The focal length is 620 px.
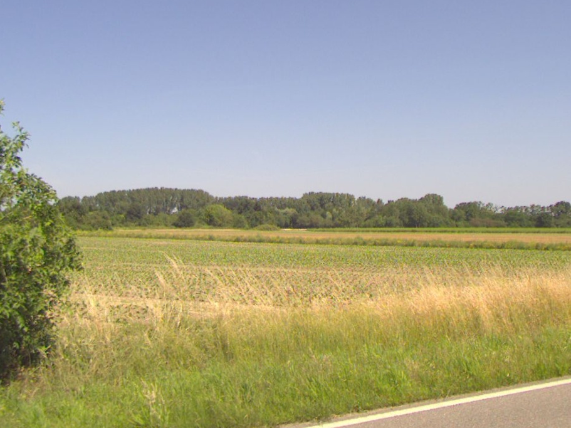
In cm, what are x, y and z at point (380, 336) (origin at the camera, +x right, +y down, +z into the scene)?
(123, 153, 815)

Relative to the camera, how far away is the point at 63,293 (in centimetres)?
694

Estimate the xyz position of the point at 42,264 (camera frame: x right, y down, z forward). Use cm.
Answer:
(-263, 52, 654)

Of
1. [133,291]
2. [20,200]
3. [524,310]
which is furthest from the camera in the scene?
[133,291]

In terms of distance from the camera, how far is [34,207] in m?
5.85

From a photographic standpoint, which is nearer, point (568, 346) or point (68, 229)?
point (68, 229)

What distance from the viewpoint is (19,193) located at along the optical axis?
228 inches

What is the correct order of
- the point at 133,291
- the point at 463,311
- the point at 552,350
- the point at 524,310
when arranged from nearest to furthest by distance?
1. the point at 552,350
2. the point at 463,311
3. the point at 524,310
4. the point at 133,291

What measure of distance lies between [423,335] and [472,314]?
105cm

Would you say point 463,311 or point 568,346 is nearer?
point 568,346

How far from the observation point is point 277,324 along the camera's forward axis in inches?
297

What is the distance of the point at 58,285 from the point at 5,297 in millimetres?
915

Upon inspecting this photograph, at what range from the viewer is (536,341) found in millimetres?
7315

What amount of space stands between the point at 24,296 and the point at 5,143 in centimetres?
173

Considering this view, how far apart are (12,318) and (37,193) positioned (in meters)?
1.18

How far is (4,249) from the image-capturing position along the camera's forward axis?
5.29 meters

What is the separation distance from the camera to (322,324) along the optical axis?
7791 millimetres

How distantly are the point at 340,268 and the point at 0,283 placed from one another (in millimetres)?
32601

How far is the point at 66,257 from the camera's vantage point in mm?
6352

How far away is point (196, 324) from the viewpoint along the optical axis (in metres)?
7.53

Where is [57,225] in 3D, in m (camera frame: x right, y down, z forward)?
(-2.26, 0.11, 5.99)

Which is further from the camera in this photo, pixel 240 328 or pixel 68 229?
pixel 240 328

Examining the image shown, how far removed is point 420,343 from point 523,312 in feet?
9.21
